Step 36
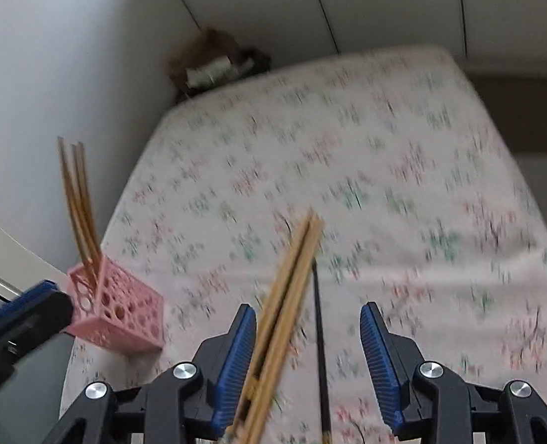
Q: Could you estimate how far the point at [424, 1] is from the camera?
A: Around 60.1 cm
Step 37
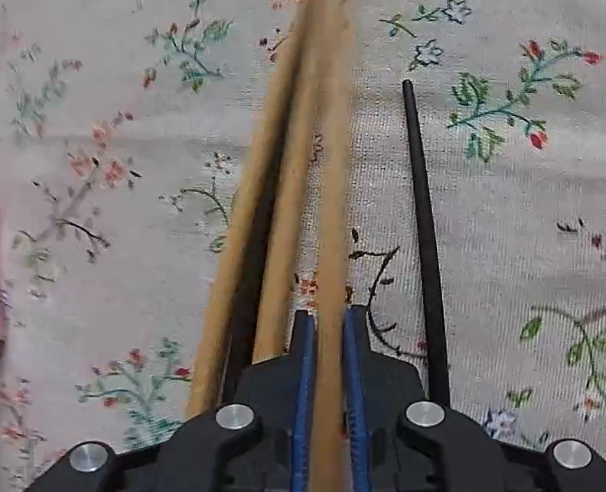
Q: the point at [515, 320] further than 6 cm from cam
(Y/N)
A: Y
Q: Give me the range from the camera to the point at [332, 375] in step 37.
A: Around 11.7 cm
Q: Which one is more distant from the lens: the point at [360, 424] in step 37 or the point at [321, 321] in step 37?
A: The point at [321, 321] in step 37
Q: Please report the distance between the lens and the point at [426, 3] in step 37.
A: Around 13.2 cm
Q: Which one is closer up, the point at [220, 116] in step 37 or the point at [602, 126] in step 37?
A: The point at [602, 126] in step 37
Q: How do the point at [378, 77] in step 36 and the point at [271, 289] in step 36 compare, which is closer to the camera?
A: The point at [271, 289] in step 36
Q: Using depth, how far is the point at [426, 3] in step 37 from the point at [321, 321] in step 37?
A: Around 10.3 cm
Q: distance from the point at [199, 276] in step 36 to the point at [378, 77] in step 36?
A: Around 36.9 cm
